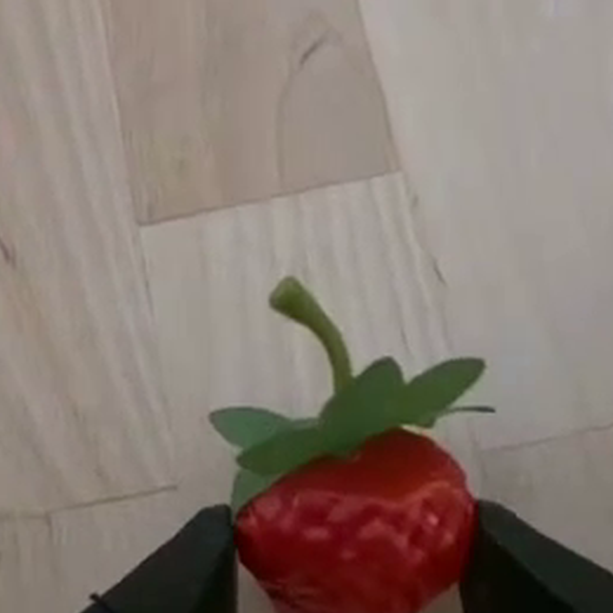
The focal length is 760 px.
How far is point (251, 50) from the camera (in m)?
0.14
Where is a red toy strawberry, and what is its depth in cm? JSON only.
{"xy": [352, 501], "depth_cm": 9.2}
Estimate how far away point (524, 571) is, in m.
0.08
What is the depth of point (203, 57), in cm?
14.1
